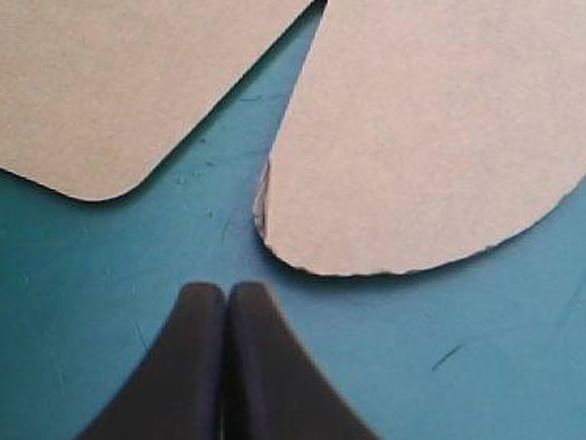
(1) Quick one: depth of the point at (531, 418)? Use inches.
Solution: 8.7
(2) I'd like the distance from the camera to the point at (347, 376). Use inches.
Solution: 8.6
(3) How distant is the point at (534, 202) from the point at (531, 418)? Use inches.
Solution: 2.3
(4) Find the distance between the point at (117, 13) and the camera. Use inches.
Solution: 9.6
